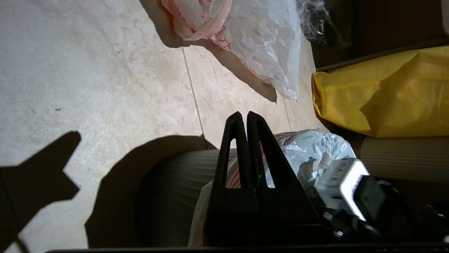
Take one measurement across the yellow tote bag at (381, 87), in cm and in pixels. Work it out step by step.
Actual span ≈ 21.9 cm
Edges: (380, 57), (383, 136)
Span in the image = √((383 - 380)² + (136 - 57)²) = 79 px
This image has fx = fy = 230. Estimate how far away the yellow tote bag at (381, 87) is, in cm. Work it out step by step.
Distance = focal length · actual span / span in the image = 230 · 21.9 / 79 = 63.8 cm
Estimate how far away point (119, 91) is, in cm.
35.7
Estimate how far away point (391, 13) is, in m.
0.685
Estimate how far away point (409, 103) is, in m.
0.562
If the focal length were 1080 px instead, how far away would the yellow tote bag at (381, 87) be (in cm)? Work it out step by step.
Distance = focal length · actual span / span in the image = 1080 · 21.9 / 79 = 299.4 cm
